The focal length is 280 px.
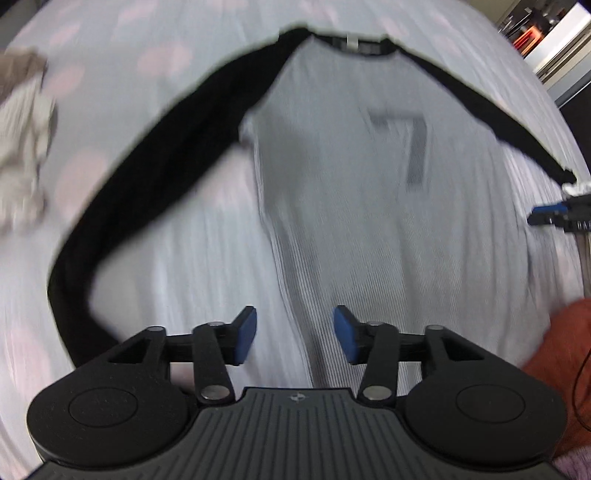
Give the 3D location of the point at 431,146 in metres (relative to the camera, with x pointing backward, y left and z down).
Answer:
(-0.280, -0.158, -0.118)

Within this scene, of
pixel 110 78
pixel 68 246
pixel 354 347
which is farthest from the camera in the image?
pixel 110 78

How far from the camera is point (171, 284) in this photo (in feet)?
0.62

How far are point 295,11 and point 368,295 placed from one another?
420mm

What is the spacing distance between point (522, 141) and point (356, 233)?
0.44m

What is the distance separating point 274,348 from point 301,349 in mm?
20

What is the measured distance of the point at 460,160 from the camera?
0.29 m

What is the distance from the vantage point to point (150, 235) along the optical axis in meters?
0.19

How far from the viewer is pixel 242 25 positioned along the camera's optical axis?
0.28 meters

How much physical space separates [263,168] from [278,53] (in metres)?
0.16

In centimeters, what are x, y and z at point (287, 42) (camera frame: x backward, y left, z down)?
(-27.1, 1.3, -25.3)

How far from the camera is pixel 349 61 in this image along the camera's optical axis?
0.952 feet

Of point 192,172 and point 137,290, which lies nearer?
point 137,290

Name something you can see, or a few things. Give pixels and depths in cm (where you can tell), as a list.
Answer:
- crumpled beige garment (22, 147)
- shirt (340, 177): 23.9 cm
- black collar (351, 40): 30.8 cm

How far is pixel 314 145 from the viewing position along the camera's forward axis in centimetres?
24.2

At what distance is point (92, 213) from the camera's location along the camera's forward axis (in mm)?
180

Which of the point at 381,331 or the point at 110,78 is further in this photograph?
the point at 110,78

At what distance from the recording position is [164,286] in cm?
18.7
